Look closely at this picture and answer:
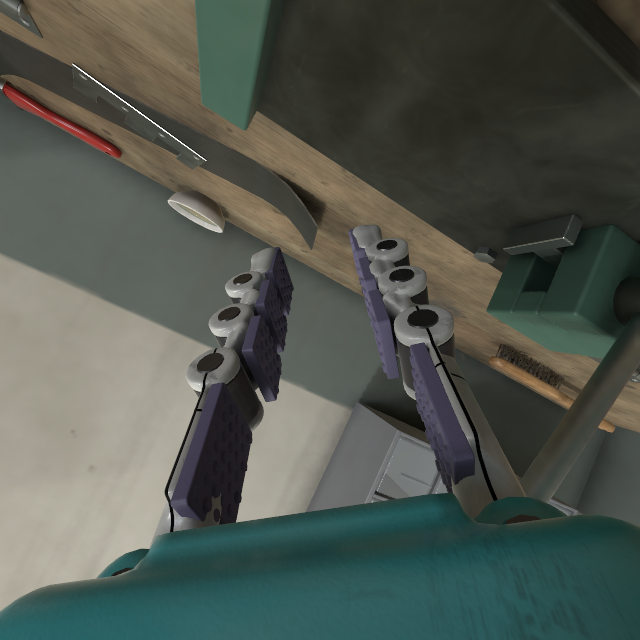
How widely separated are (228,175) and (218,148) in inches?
2.18

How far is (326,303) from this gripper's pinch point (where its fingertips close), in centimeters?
51.0

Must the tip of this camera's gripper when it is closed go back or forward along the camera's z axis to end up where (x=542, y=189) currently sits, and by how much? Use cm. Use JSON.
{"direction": "forward", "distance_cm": 2.7}

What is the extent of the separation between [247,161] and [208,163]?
7.5 cm

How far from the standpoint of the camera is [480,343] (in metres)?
0.60

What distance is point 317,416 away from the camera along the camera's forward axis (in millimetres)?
664

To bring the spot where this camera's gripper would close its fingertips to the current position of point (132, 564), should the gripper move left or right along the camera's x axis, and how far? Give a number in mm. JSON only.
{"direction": "left", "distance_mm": 31}

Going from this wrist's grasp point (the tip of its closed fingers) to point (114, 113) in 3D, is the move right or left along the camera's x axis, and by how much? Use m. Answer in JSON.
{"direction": "left", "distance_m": 0.210}

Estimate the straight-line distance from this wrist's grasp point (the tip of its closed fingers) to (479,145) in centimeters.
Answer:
9.9

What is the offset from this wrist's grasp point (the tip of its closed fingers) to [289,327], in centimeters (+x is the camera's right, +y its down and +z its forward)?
(-5.4, 2.9, 49.3)

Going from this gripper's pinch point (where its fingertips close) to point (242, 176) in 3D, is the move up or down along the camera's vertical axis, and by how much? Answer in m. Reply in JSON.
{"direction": "up", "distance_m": 0.131}

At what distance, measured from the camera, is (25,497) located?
54.1 cm

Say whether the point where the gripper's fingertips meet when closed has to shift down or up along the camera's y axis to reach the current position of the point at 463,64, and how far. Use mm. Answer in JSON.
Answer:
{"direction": "up", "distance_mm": 78}

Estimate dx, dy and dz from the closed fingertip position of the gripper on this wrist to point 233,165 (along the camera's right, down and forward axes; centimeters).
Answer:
(-8.5, -13.5, 20.7)

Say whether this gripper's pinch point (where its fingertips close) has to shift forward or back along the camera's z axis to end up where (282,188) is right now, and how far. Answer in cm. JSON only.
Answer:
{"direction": "forward", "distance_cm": 19.2}

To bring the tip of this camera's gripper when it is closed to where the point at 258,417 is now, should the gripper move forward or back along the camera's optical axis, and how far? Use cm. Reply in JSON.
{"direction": "back", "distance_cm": 4.1}

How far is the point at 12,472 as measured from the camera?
53.5 cm

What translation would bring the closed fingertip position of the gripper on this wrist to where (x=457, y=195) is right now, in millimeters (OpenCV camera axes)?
(80, -57, 64)

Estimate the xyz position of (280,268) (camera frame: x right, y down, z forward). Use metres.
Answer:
(-0.017, -0.022, 0.155)

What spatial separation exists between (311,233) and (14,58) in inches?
13.18
